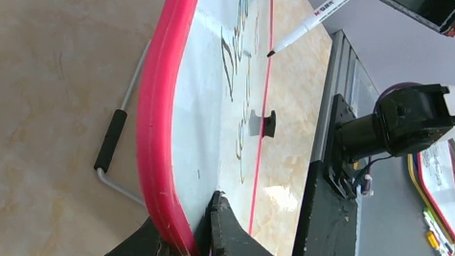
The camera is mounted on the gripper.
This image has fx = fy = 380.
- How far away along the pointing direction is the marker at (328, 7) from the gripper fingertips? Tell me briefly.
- The marker at (328, 7): 18.2 centimeters.
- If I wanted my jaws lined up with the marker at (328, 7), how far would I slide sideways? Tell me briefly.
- Should be 10.0 centimeters to the right.
